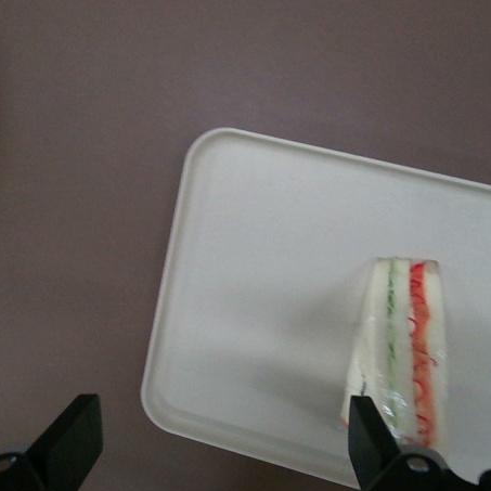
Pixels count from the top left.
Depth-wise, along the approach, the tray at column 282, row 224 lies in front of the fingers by 18.8 cm.
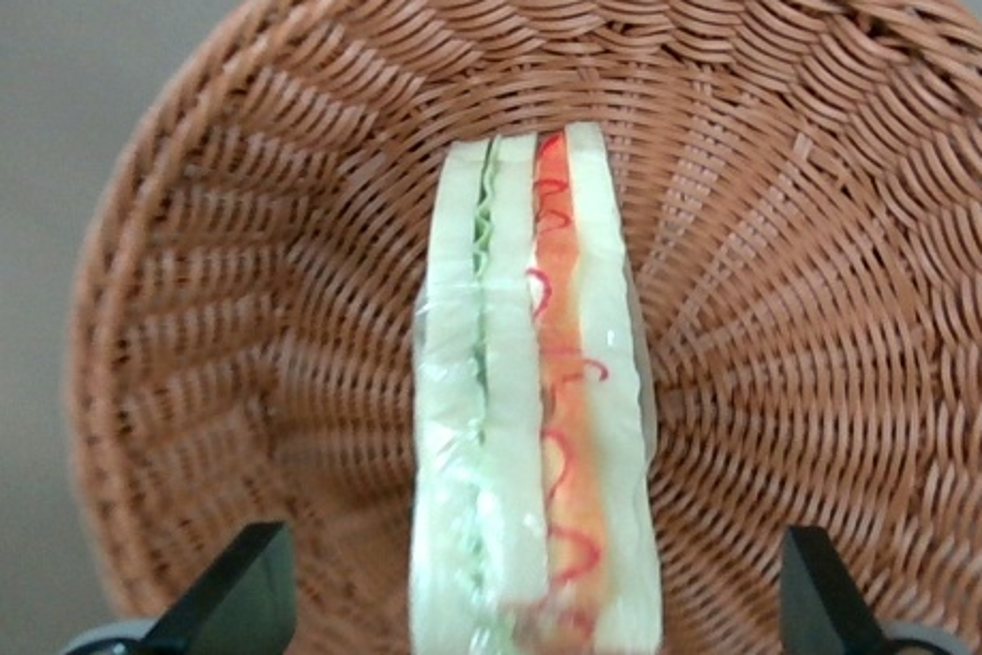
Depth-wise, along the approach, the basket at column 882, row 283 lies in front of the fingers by 10.4 cm.
